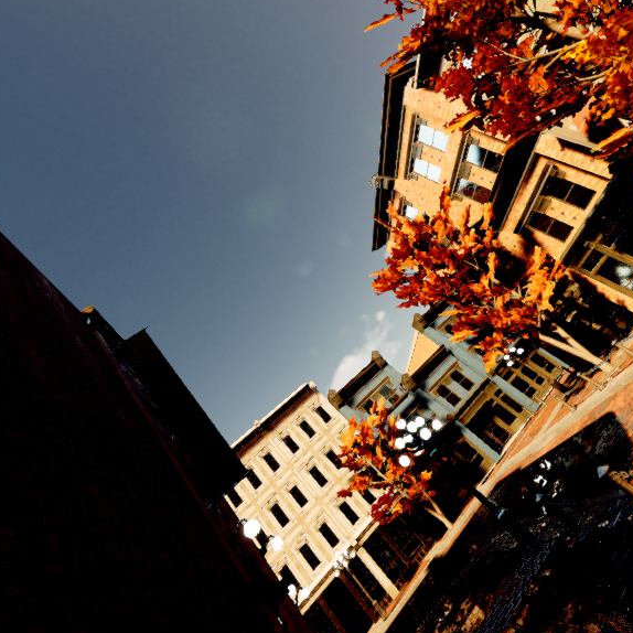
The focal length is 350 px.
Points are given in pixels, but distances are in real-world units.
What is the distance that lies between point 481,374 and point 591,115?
20.2 meters

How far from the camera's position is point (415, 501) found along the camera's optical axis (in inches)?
838

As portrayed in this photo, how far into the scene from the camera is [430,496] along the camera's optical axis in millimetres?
21711

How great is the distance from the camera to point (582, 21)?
681 cm

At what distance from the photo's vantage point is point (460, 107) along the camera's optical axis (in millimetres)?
15490

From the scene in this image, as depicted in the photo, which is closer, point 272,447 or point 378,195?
point 378,195

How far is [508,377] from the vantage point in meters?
27.5

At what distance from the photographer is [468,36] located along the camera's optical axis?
8094mm

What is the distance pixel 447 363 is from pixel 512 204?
50.5 ft

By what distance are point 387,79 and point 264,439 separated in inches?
949

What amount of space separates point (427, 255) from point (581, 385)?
31.4ft

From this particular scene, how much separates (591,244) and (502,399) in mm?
15209

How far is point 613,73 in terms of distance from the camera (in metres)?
6.68

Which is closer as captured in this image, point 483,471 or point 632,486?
point 632,486

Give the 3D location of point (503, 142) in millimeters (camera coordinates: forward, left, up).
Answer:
(15217, -8376, 7766)

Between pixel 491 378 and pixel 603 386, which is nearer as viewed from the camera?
pixel 603 386

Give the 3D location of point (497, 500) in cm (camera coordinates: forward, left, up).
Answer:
(1543, -795, -799)

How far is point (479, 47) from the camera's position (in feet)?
27.0

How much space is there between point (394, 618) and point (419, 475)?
22.0ft

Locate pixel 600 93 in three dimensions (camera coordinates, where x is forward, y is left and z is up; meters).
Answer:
(8.06, -6.83, 5.36)

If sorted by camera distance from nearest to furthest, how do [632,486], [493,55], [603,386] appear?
[632,486] < [493,55] < [603,386]

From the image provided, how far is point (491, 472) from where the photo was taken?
2417cm

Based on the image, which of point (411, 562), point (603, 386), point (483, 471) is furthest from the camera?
point (483, 471)
